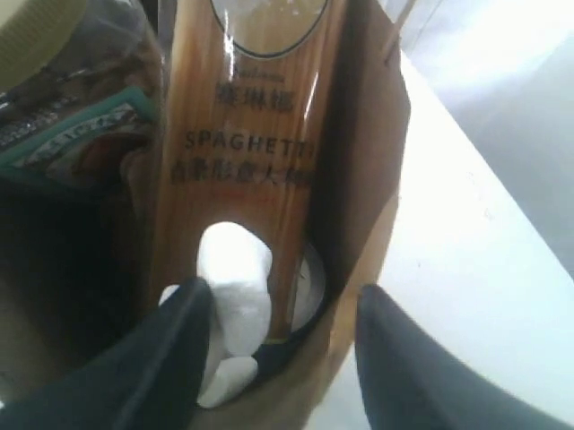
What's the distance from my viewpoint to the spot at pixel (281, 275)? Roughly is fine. Depth: 23 centimeters.
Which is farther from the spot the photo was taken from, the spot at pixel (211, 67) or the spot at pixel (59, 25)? The spot at pixel (211, 67) is farther.
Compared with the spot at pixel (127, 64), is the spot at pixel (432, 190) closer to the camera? no
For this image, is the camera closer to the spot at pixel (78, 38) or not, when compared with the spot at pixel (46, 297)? yes
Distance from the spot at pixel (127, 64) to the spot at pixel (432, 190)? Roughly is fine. Around 36 centimeters, point to point.
